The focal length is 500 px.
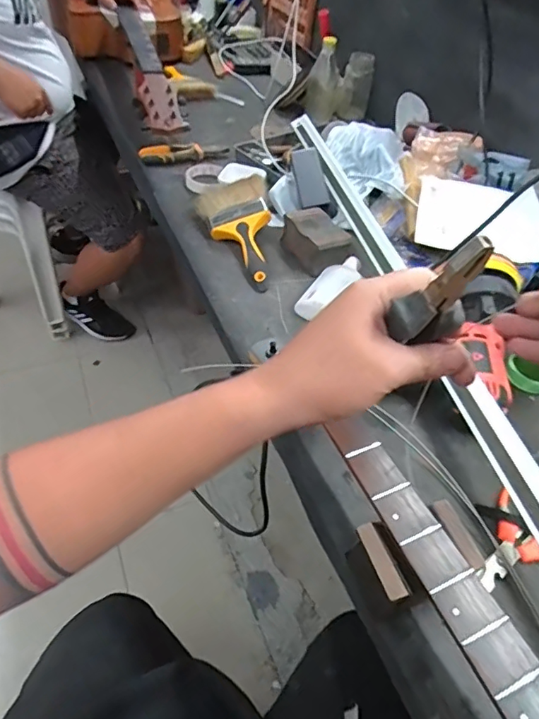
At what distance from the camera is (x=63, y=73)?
48.62 inches

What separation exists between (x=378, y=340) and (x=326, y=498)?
0.815 feet

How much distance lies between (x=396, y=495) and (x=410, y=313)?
0.647 feet

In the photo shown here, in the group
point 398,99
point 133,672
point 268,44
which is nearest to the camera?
point 133,672

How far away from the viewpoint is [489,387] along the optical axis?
56.2 centimetres

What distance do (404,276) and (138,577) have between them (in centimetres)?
111.9

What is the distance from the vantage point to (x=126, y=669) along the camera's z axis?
59.1 cm

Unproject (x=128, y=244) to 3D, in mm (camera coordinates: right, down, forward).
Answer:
(-382, -314, 1354)

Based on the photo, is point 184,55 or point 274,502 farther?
point 184,55

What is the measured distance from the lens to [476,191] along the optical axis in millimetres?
813

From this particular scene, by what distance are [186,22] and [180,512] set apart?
58.28 inches

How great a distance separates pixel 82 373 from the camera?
1.672 meters

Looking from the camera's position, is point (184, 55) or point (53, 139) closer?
point (53, 139)

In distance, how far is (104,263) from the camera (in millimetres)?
1449

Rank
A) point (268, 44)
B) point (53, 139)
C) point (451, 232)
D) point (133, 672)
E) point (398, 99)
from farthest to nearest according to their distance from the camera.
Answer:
point (268, 44)
point (53, 139)
point (398, 99)
point (451, 232)
point (133, 672)

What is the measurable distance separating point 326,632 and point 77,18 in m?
1.487

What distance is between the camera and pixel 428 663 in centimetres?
41.5

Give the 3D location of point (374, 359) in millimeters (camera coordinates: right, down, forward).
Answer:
(66, 0, 318)

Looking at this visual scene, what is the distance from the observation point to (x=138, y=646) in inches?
24.81

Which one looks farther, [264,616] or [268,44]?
[268,44]

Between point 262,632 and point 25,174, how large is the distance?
4.006 feet

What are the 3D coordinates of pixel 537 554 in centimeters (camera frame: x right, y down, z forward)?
(25.4, 18.5, 47.8)

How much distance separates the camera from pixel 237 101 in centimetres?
124.8
